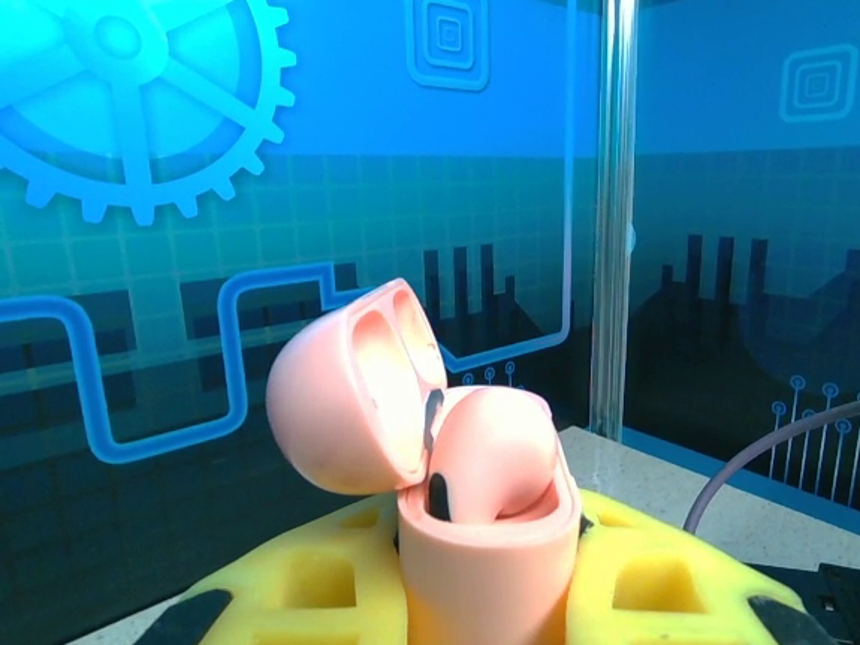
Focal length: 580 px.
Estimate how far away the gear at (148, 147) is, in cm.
46.3
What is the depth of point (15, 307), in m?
0.437
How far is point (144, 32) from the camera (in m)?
0.465
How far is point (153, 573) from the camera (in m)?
0.530
